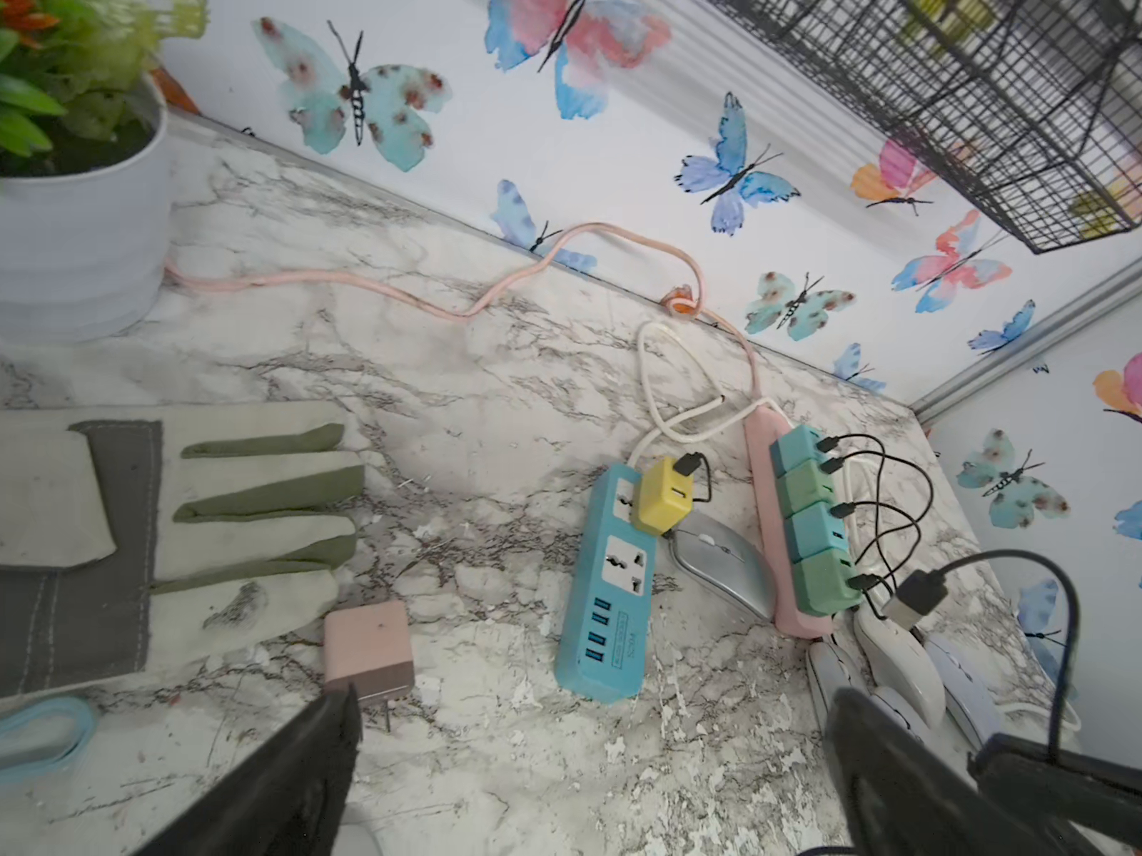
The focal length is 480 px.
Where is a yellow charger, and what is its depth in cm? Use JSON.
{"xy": [664, 486], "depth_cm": 33.9}
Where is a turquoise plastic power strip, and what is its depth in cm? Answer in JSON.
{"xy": [602, 643], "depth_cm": 30.8}
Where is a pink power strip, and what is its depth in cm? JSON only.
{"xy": [764, 426], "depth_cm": 52.2}
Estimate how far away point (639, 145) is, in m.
0.473
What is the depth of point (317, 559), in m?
0.274
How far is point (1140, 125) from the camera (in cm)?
47.1
